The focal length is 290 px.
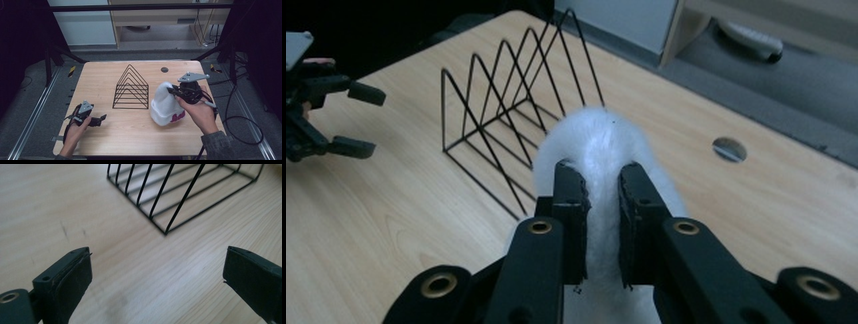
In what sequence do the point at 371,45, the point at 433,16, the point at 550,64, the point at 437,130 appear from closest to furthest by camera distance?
the point at 437,130
the point at 550,64
the point at 371,45
the point at 433,16

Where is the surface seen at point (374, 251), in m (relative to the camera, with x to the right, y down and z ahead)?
(-0.218, 0.100, 0.322)

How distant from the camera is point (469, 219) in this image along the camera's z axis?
0.349 m

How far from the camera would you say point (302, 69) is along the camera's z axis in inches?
13.01

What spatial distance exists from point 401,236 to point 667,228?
35.0cm

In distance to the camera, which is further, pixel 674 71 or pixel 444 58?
pixel 674 71

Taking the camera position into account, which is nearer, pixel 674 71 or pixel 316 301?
pixel 316 301

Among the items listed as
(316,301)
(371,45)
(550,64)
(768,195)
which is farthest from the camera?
(371,45)

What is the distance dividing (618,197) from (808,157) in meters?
0.466

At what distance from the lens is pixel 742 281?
0.171 ft

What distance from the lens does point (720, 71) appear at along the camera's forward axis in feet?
5.096

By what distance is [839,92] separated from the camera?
4.804 ft

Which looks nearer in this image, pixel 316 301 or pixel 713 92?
pixel 316 301

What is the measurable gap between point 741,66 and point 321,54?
2.017 m

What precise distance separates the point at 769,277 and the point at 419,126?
0.498 m

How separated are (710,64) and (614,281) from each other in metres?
1.767

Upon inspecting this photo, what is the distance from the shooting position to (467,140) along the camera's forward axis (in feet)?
1.401

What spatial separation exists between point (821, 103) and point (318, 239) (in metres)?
1.884

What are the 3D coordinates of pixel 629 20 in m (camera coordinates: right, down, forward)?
(0.302, -0.734, 1.523)

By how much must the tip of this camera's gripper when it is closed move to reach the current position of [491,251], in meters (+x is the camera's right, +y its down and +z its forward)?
(-0.098, 0.094, 0.214)

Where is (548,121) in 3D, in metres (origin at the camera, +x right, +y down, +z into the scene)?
(-0.036, -0.061, 0.454)

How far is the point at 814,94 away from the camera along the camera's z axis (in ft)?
4.772

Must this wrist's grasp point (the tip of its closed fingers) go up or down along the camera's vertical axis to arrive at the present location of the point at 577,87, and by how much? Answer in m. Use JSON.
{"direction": "up", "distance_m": 0.128}

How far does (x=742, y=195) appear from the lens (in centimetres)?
38.1

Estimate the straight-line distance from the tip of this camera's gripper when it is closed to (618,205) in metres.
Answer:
0.020

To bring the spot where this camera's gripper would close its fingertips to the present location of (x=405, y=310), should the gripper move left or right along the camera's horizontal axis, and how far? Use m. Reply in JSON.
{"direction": "left", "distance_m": 0.037}

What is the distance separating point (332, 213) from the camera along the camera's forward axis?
1.145 ft
